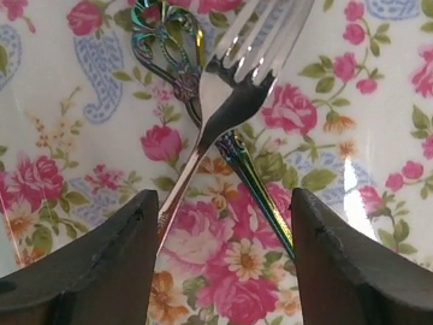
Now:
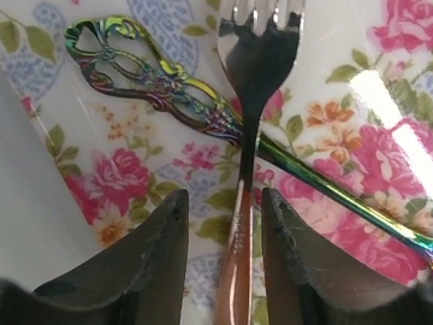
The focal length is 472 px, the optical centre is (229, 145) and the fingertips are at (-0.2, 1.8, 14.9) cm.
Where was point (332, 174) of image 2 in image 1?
[210, 216]
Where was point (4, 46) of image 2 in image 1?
out of view
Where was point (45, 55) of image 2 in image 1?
out of view
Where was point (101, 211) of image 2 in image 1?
[14, 204]
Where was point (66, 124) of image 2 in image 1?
[2, 126]
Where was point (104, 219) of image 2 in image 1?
[15, 211]
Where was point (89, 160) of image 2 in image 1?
[14, 160]
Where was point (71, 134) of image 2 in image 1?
[4, 135]
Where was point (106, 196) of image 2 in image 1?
[22, 193]
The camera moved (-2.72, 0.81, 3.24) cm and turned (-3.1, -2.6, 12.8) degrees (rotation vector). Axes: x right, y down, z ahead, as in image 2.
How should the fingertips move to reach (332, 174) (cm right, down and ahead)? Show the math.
Same point in image 1: (210, 216)
Lens distortion: small
With the camera's turn undone = (210, 216) rotated by (3.1, 2.6, -12.8) degrees = (245, 190)
Disparity in x = 245 - 332 = -87 px
Pixels from centre = 245 - 229 = 16 px
Depth = (focal length × move right - pixels from centre × move ahead) / disparity = (472 × (-2.72) - 16 × 3.24) / (-87) = (-1283.84 - 51.84) / (-87) = -1335.68 / (-87) = 15.4 cm
Right of the camera = (x - centre x) × depth / focal length = (332 - 229) × 15.4 / 472 = 3.4 cm
Down from the camera = (y - centre y) × depth / focal length = (174 - 145) × 15.4 / 472 = 0.9 cm
Offset = (right, down, depth) - fingertips = (3.4, 0.9, 15.4) - (-0.2, 1.8, 14.9) = (3.6, -0.9, 0.5) cm
Between the fingers? maybe
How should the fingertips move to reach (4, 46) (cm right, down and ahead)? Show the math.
Same point in image 1: out of view, so can't triangulate
Depth ≈ 13.9 cm
Right of the camera = (x - centre x) × depth / focal length = (4 - 229) × 13.9 / 472 = -6.6 cm
Down from the camera = (y - centre y) × depth / focal length = (46 - 145) × 13.9 / 472 = -2.9 cm
Offset = (right, down, depth) - fingertips = (-6.6, -2.9, 13.9) - (-0.2, 1.8, 14.9) = (-6.4, -4.7, -1.0) cm
Between the fingers? no
